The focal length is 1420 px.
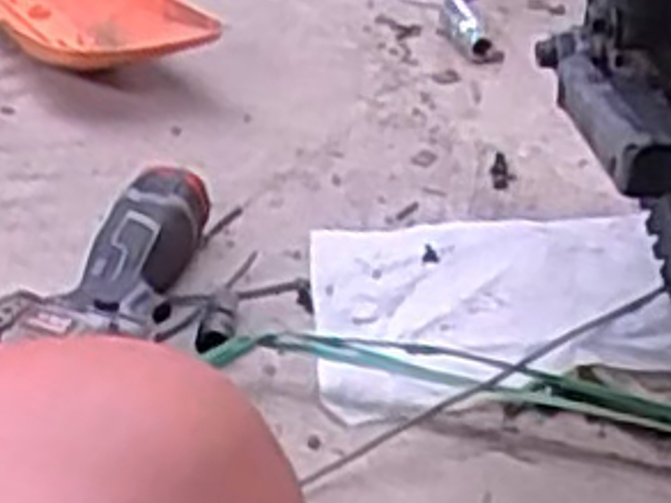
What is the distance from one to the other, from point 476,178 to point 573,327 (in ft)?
0.639

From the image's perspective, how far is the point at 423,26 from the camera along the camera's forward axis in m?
1.124

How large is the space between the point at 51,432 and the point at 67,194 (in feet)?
1.945

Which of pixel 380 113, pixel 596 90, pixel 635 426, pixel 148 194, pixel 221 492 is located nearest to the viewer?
pixel 221 492

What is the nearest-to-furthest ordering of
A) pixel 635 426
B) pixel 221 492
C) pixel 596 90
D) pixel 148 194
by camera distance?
pixel 221 492 < pixel 596 90 < pixel 635 426 < pixel 148 194

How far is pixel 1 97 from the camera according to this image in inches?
42.67

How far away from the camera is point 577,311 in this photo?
839 mm

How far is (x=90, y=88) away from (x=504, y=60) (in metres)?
0.314

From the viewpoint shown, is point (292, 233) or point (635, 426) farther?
point (292, 233)

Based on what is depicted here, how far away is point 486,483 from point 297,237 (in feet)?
0.796

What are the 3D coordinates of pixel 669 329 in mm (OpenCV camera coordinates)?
(193, 45, 814)

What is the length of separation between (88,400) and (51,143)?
648 millimetres

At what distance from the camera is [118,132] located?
3.404ft

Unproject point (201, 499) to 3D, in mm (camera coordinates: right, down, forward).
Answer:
(-37, 69, 405)

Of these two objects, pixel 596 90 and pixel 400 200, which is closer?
pixel 596 90

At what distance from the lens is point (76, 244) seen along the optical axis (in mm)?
944

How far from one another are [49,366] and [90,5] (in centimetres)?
75.8

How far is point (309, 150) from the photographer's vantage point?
3.305 feet

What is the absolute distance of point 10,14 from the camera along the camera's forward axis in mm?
1155

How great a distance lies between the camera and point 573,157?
996 millimetres

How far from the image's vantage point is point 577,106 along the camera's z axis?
0.598m

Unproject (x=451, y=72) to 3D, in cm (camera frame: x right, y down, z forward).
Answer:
(8.9, -13.8, 108.7)

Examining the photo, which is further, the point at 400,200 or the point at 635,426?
the point at 400,200
